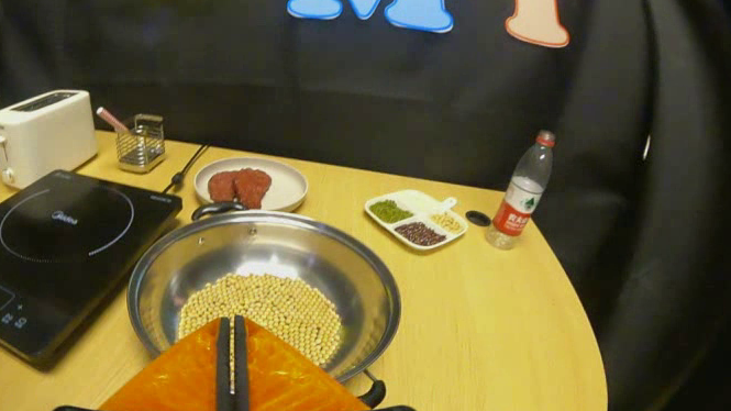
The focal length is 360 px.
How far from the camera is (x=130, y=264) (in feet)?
1.057

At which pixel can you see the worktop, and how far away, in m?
(495,342), 0.413 m

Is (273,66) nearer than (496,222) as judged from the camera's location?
No

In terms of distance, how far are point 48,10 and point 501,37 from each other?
3.701 ft

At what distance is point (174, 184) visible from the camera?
549mm

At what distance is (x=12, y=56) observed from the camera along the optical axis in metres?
0.496

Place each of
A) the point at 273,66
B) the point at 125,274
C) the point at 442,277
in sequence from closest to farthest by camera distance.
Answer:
the point at 125,274 → the point at 442,277 → the point at 273,66

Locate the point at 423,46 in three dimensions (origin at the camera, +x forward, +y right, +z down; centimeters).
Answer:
(70.1, 15.4, -37.6)

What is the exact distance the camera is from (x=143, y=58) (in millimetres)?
647

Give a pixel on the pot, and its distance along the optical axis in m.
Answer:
(265,296), 0.380 m

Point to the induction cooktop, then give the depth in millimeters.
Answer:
[50, 253], 270 millimeters

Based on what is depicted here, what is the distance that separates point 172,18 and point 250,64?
23.2 cm

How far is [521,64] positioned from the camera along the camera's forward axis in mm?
722

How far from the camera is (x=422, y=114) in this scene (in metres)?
0.780

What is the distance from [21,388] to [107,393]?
0.090 metres

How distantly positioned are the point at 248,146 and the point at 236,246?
0.469 m

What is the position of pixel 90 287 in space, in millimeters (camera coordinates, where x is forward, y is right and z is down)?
(262, -259, 103)

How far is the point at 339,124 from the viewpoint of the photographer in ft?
2.575

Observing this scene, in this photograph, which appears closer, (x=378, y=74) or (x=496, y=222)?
(x=496, y=222)

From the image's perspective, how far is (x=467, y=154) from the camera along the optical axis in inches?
32.66
